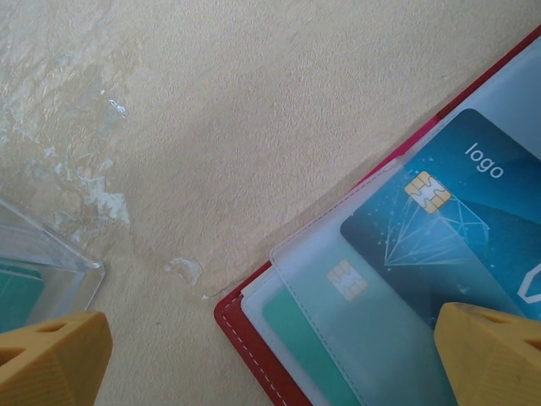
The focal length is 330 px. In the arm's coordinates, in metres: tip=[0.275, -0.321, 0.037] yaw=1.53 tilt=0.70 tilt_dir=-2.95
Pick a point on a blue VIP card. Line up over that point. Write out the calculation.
Blue VIP card: at (450, 232)
Spot straight below the gripper: (276, 316)
Error right in the image ≈ 0.053 m
Error up in the image ≈ 0.025 m
Image right, in the arm's axes = (cos(yaw), sin(yaw)) = (cos(1.53), sin(1.53)) = (0.041, 0.999)
Image up, in the arm's axes = (-sin(yaw), cos(yaw)) = (-0.999, 0.041)
Move = error right * image right + error up * image up = 0.053 * (0.041, 0.999) + 0.025 * (-0.999, 0.041) = (-0.023, 0.054) m
Target = tip + move = (0.275, -0.321) + (-0.023, 0.054) = (0.252, -0.267) m
Length of the move = sqrt((-0.023)^2 + 0.054^2) = 0.059 m
Lined up before moving (within 0.02 m)? 0.059 >= 0.02, so no
